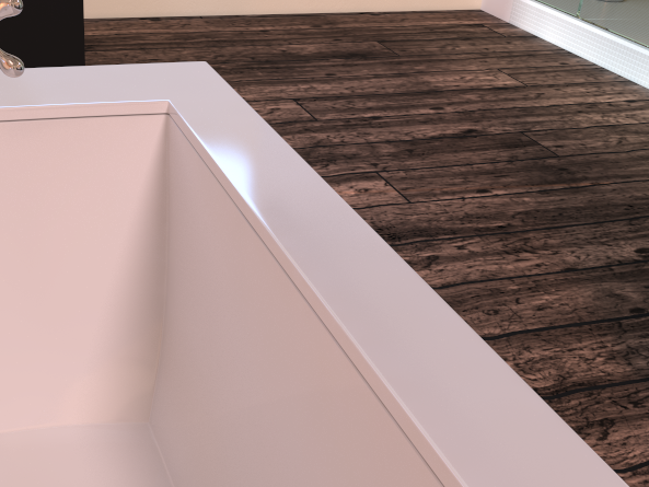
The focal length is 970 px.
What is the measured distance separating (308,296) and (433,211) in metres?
1.78

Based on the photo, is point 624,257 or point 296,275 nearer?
point 296,275

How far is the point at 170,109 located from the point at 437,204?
1.53 metres

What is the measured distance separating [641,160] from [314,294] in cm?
245

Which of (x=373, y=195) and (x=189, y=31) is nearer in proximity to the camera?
(x=373, y=195)

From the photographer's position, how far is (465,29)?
13.9 ft

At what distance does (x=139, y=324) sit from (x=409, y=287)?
1.64 ft

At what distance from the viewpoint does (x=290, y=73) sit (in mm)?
3452

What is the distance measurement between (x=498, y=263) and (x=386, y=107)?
1075 millimetres

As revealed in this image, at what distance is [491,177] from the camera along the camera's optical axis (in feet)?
8.96

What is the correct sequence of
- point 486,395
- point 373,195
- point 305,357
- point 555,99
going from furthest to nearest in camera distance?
point 555,99, point 373,195, point 305,357, point 486,395

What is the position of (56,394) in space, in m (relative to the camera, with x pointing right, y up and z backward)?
(-0.32, -0.18, -1.13)

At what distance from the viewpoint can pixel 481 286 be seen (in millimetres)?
2159

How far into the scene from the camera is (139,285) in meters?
1.14

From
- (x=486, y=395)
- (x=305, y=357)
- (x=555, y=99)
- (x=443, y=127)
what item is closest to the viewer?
(x=486, y=395)

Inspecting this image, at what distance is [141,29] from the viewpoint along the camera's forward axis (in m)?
3.83

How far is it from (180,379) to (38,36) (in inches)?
76.6

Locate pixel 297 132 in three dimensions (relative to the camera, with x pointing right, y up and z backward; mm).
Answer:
(-83, 332, -2919)

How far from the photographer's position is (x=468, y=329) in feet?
2.29

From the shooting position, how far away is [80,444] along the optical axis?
3.63 feet

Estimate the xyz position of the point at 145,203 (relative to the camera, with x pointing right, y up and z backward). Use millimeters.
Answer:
(-207, 47, -1110)

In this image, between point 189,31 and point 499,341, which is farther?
point 189,31

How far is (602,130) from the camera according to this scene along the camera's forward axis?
3172 millimetres
